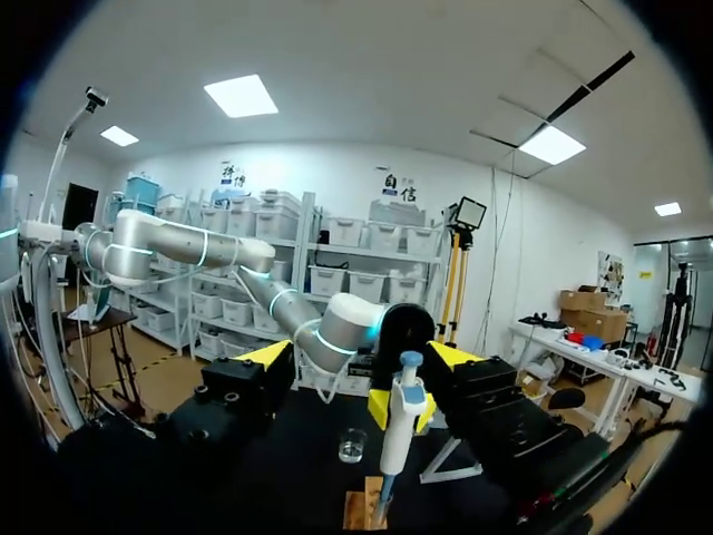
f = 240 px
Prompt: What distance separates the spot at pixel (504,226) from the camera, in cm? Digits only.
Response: 243.0

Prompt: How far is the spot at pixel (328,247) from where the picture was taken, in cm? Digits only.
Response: 187.3

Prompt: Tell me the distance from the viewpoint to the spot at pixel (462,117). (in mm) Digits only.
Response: 1672

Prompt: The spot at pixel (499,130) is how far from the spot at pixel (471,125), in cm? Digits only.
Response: 29.5

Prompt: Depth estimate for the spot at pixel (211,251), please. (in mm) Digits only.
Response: 522

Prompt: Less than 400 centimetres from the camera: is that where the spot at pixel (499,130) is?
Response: Yes

